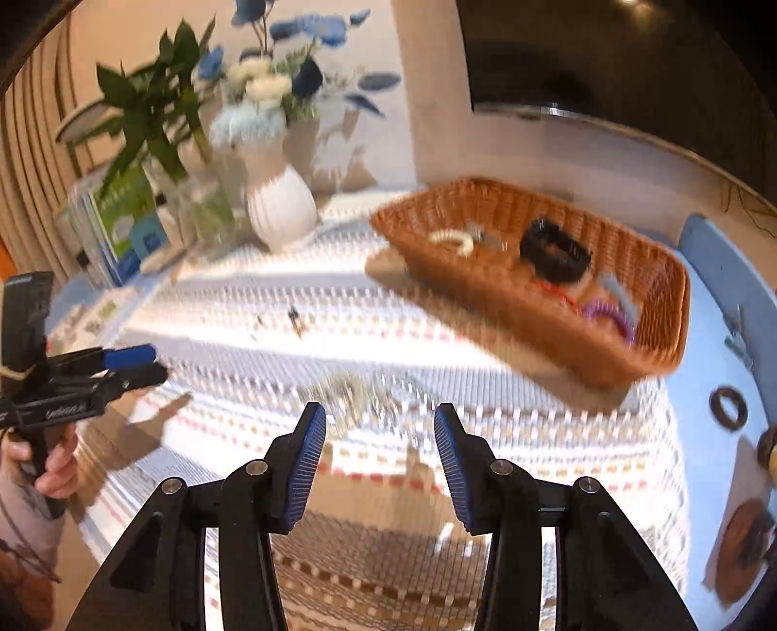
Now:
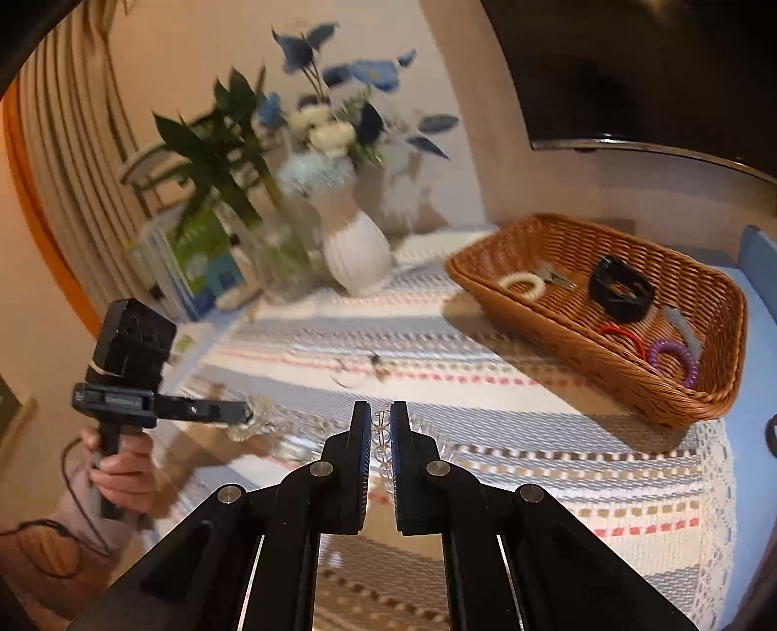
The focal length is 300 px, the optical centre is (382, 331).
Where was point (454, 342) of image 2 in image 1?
[377, 297]
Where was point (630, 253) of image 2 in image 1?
[566, 220]
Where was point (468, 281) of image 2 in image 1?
[395, 238]
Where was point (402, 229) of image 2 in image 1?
[330, 187]
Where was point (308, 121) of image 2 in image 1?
[246, 73]
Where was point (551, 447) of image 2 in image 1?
[481, 403]
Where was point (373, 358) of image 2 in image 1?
[292, 314]
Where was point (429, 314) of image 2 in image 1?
[352, 270]
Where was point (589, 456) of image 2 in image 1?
[522, 414]
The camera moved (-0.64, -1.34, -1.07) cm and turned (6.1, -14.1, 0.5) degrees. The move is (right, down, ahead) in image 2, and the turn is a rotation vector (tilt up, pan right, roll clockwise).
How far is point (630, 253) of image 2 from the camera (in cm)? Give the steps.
Same point in image 1: (566, 220)
Lens distortion: too large to triangulate
Depth by eye: about 23.1 cm
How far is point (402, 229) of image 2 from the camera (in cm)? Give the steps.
Same point in image 1: (330, 187)
Lens distortion: too large to triangulate
Depth by eye: about 50.1 cm
